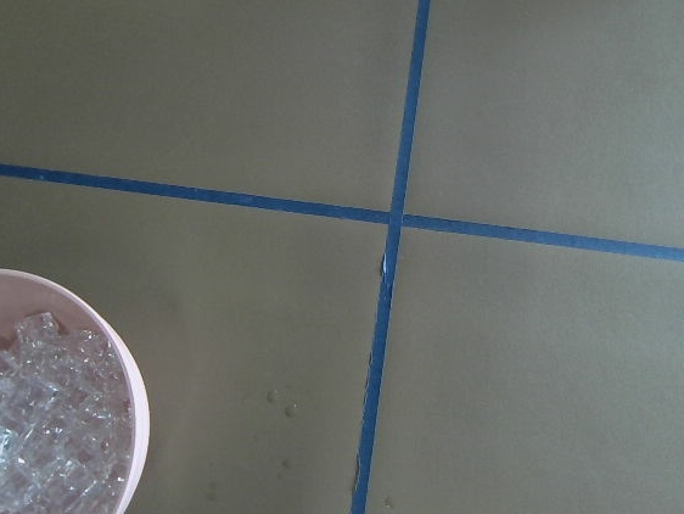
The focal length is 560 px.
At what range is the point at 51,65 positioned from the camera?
489mm

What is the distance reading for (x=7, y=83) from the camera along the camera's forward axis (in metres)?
0.486

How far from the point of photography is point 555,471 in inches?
15.65

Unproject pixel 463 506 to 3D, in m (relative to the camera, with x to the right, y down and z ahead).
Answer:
(0.086, 0.176, 0.394)

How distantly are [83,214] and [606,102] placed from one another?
43.7cm

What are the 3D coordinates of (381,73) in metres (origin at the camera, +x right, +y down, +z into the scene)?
(0.033, -0.155, 0.476)

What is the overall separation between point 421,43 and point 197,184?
22.4cm

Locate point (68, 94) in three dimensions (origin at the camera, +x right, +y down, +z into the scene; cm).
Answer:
(-23.1, -13.7, 48.2)

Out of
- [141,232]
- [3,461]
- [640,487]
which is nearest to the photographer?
[3,461]

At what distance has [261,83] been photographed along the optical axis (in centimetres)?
47.8

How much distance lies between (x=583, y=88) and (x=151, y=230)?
1.224 ft

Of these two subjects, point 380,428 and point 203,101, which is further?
point 203,101

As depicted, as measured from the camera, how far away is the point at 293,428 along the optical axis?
41.1cm

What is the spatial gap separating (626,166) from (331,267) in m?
0.251

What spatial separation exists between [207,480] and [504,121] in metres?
0.361

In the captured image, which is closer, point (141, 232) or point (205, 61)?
point (141, 232)

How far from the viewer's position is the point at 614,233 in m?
0.437

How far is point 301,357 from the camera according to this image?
423 millimetres

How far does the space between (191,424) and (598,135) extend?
15.40 inches

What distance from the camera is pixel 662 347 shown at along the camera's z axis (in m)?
0.415

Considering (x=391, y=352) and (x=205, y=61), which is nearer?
(x=391, y=352)

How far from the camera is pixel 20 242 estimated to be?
45.2 centimetres

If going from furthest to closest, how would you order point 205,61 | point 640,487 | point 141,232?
point 205,61 > point 141,232 > point 640,487
